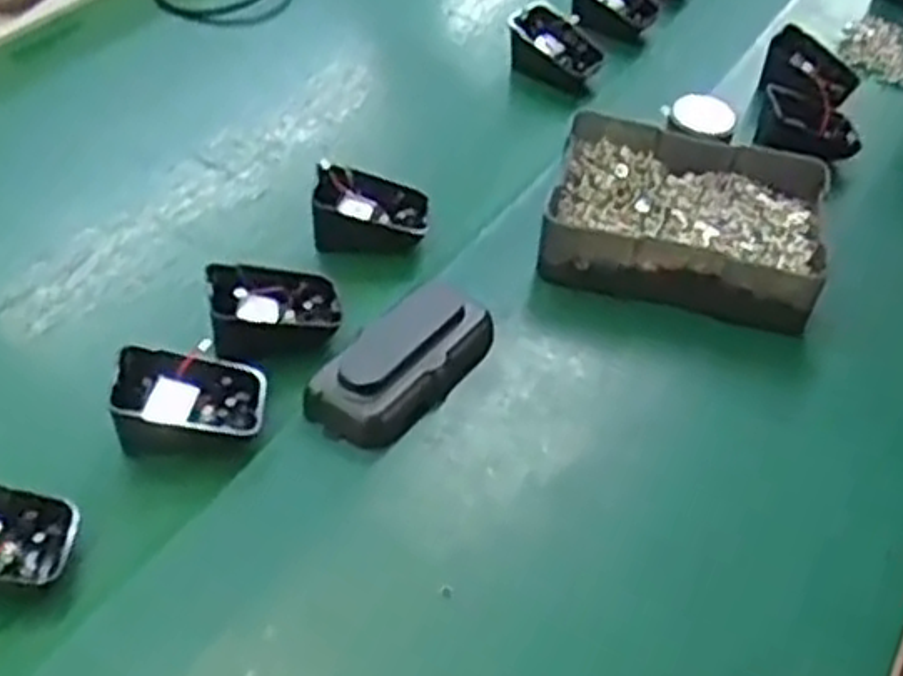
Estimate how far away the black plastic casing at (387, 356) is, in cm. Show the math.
Endpoints: (327, 433), (475, 301)
Real size ≈ 10.0 cm
Apparent size = √((475 - 327)² + (433 - 301)²) = 198 px
Focal length ≈ 1070 px
Distance = focal length · real size / apparent size = 1070 · 10.0 / 198 = 54.0 cm
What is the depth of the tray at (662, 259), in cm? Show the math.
Endpoints: (548, 200), (827, 259)
Real size ≈ 17.0 cm
Apparent size = √((827 - 548)² + (259 - 200)²) = 285 px
Distance = focal length · real size / apparent size = 1070 · 17.0 / 285 = 63.8 cm
